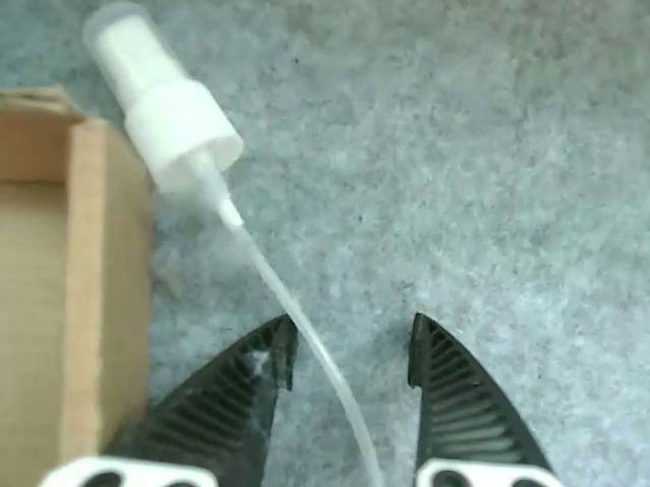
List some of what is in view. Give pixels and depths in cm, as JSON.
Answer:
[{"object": "cardboard box", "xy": [86, 303], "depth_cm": 7.8}]

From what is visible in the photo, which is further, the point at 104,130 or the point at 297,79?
the point at 297,79

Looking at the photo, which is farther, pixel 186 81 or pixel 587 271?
pixel 587 271

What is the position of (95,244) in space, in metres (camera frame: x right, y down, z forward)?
(-0.041, 0.000, 0.079)

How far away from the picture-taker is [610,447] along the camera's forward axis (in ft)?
0.433

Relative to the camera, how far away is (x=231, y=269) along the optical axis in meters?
0.123

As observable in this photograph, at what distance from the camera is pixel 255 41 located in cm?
13.2

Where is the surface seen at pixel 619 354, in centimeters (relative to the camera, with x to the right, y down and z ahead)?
(8.4, 3.3, 13.6)

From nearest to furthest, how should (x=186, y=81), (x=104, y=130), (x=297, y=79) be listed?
(x=104, y=130) < (x=186, y=81) < (x=297, y=79)

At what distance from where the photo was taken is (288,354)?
0.110 m

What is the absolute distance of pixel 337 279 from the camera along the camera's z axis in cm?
12.7

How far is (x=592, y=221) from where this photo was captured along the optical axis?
14.0 cm

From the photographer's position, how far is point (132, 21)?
0.396 ft

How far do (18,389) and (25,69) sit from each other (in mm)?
83

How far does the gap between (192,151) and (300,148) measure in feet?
0.109

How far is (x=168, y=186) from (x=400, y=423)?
88 millimetres

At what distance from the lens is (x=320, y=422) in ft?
0.396

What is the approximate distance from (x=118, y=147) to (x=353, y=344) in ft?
0.247
